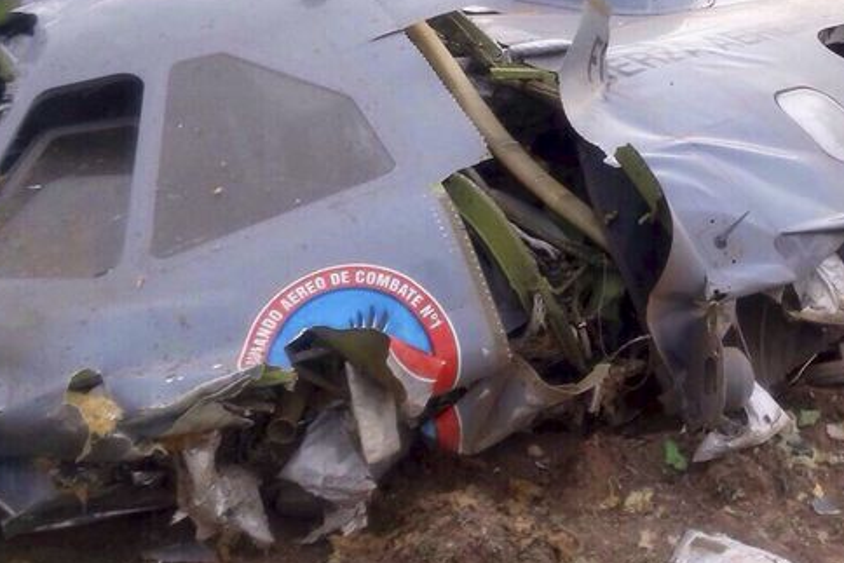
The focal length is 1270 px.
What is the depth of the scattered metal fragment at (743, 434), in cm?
430.9
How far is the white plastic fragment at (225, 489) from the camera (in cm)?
355.3
